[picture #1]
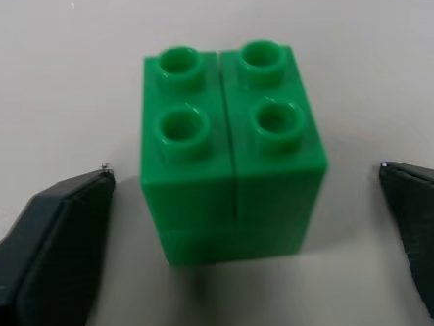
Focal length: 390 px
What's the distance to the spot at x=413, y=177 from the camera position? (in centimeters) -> approximately 8.3 centimetres
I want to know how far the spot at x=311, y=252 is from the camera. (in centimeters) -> approximately 9.2 centimetres
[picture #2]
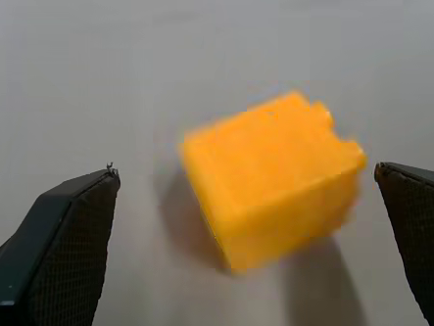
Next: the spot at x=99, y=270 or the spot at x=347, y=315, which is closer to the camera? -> the spot at x=99, y=270
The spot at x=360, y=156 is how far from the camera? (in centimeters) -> approximately 10.2 centimetres
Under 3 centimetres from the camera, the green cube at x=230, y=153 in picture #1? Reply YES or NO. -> NO
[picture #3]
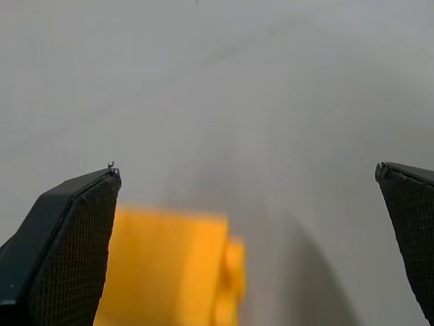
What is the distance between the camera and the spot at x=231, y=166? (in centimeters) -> approximately 18.1 centimetres
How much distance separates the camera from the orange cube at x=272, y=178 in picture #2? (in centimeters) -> approximately 9.9 centimetres
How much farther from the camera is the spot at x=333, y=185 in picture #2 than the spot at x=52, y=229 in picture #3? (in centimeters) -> 3.5 centimetres
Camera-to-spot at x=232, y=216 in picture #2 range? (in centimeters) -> approximately 9.4 centimetres
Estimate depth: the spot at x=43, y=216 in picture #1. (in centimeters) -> approximately 6.7 centimetres
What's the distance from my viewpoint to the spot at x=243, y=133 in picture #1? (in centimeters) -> approximately 7.0 centimetres
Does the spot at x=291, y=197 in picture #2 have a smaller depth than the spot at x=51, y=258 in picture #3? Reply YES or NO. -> NO
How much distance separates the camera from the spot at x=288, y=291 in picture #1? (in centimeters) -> approximately 8.7 centimetres
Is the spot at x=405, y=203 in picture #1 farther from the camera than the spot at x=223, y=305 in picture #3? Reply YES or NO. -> NO
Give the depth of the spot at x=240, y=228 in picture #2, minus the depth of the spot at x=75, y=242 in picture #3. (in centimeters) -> 2.5 centimetres
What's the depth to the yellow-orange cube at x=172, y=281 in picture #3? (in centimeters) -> approximately 10.3 centimetres
